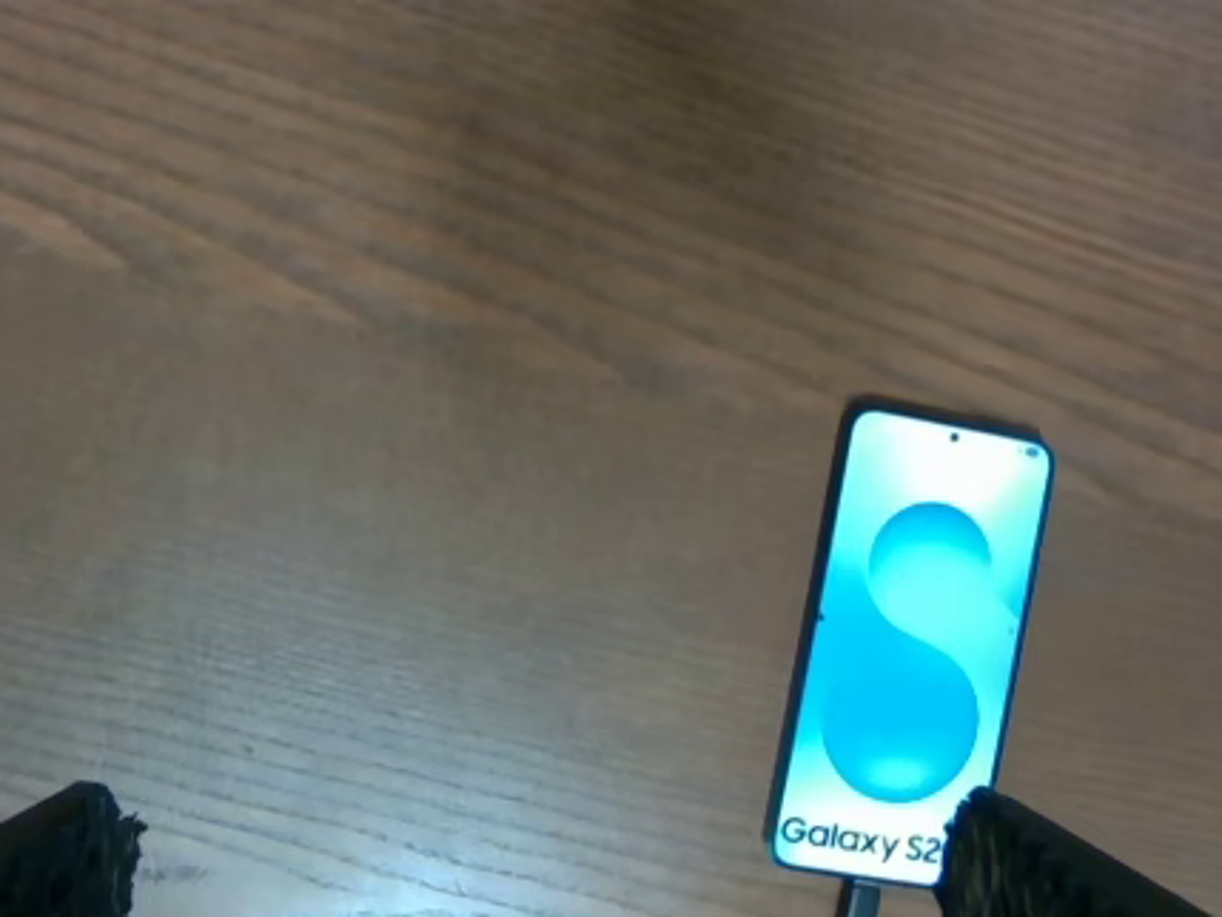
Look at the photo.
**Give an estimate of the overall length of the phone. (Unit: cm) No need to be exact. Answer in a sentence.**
Physically, the phone is about 16 cm in length.

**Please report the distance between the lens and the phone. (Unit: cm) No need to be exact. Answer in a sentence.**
In camera coordinates, the phone has a depth of 31 cm.

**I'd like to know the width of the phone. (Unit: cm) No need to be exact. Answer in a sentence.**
Width-wise, the phone comes in at 7 cm.

